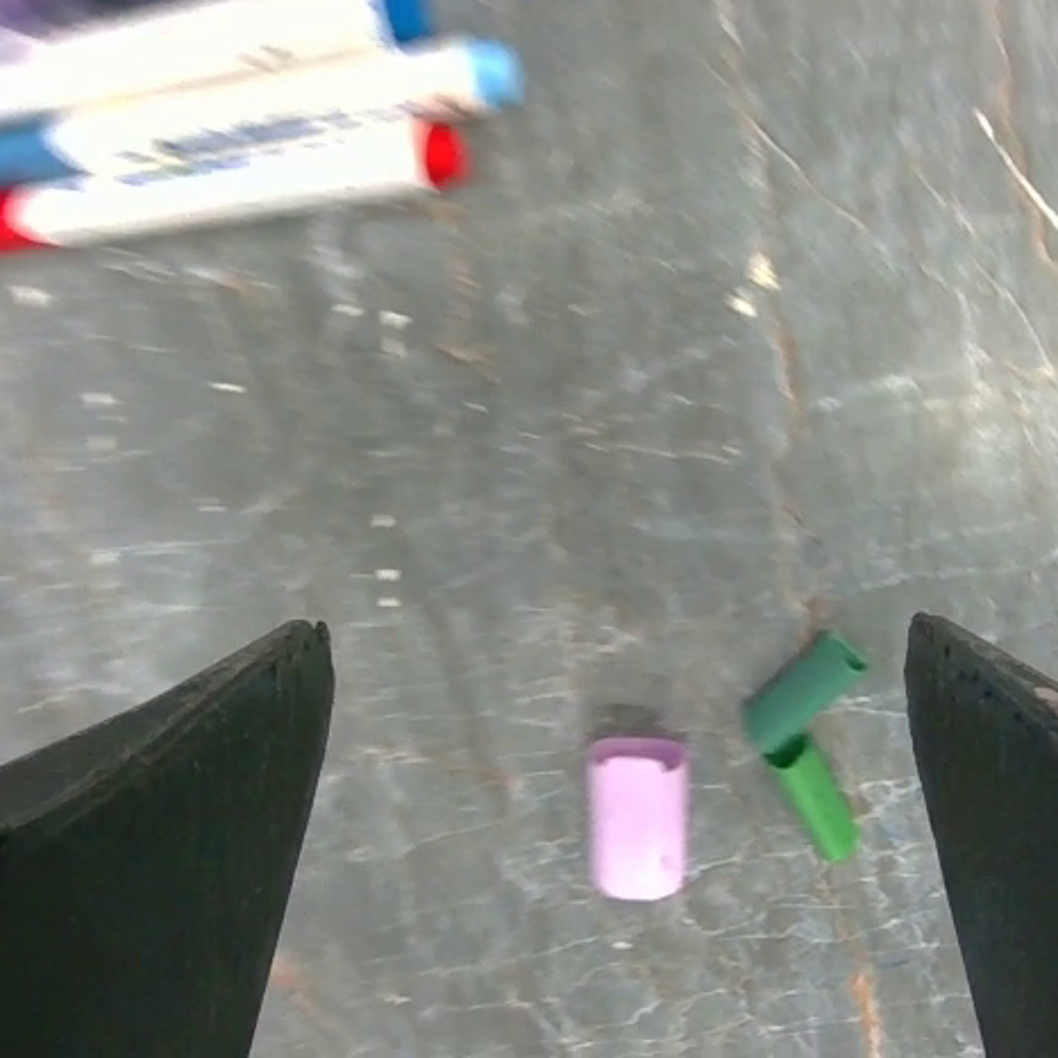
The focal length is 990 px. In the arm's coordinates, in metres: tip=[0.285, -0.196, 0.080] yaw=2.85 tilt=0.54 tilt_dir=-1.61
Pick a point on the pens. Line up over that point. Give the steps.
Pens: pixel (196, 182)
Spot straight below the gripper: (667, 485)
Offset right in the image ≈ -0.092 m
Offset up in the image ≈ 0.064 m
Image right, in the arm's axes = (cos(yaw), sin(yaw)) = (cos(2.85), sin(2.85)) = (-0.958, 0.287)
Image up, in the arm's axes = (-sin(yaw), cos(yaw)) = (-0.287, -0.958)
Move = offset right × image right + offset up × image up = -0.092 × (-0.958, 0.287) + 0.064 × (-0.287, -0.958) = (0.070, -0.088) m
Target = tip + move = (0.285, -0.196) + (0.070, -0.088) = (0.355, -0.284) m
Length of the move = √(0.070² + (-0.088)²) = 0.112 m
Lined up to begin with (within 0.02 m)? 0.112 ≥ 0.02, so no
